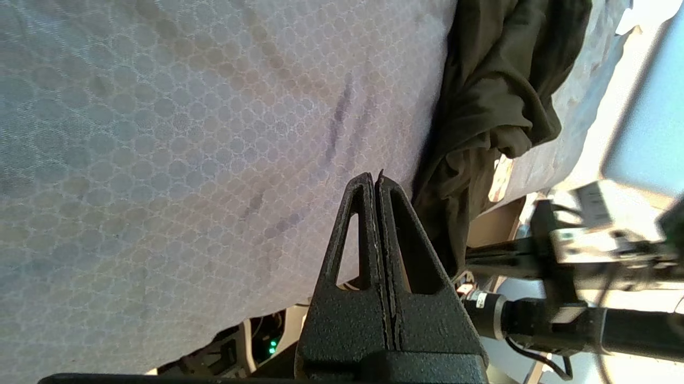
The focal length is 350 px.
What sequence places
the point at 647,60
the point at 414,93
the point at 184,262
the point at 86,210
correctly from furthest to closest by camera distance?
the point at 647,60
the point at 414,93
the point at 184,262
the point at 86,210

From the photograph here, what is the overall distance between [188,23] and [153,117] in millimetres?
36

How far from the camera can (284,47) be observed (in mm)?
162

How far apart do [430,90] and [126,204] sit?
9.20 inches

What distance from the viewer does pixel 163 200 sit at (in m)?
0.14

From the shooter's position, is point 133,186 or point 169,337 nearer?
point 133,186

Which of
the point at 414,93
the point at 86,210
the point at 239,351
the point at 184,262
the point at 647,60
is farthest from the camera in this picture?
the point at 647,60

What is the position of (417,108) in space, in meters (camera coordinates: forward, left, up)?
(0.275, -0.062, 0.071)

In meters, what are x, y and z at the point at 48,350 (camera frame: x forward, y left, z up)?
(0.135, 0.113, -0.059)

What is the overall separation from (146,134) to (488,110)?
10.10 inches

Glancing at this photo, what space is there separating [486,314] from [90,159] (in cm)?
65.0

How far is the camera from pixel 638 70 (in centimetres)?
119.1

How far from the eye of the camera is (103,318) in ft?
0.48

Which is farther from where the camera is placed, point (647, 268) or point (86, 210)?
point (647, 268)

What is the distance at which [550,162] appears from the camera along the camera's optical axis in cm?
83.3

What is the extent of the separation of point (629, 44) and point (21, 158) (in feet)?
5.36

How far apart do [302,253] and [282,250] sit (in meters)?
0.02

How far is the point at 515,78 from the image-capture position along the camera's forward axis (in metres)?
0.29

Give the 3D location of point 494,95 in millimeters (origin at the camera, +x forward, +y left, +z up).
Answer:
(293, -131, 87)

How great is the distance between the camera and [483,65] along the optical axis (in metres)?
0.29

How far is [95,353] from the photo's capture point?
15.3 cm

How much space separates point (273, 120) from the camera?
0.564 ft

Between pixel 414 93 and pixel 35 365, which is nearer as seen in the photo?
pixel 35 365
